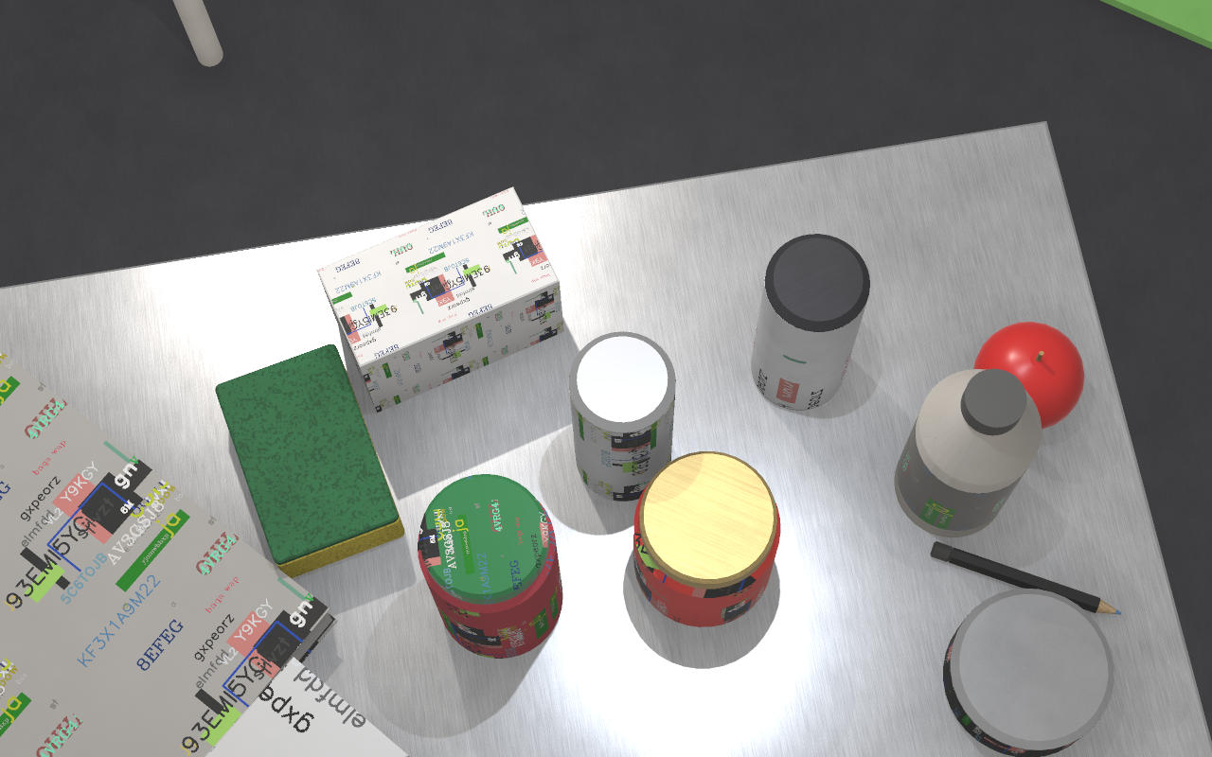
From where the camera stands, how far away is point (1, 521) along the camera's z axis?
3.571ft

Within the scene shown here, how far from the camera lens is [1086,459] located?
3.683 feet

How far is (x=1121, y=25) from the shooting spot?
7.181 ft

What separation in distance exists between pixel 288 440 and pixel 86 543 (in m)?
0.120

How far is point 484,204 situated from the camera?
1.092 m

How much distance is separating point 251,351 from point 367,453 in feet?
0.363

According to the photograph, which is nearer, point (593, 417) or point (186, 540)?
point (593, 417)

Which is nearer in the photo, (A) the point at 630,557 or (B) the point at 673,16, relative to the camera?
(A) the point at 630,557

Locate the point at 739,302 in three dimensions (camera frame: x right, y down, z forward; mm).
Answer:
(76, -43, 1156)

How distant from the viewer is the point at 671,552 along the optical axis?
1.010 metres

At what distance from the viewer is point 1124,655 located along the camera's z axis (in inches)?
42.78

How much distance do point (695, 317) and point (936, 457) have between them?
0.196 m

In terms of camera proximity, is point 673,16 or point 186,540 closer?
point 186,540

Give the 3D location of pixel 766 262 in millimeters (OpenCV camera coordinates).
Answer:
(92, -67, 1163)

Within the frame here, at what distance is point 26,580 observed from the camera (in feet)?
3.536

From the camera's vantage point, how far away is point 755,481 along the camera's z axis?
102.1 centimetres

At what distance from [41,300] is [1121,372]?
1.236 m
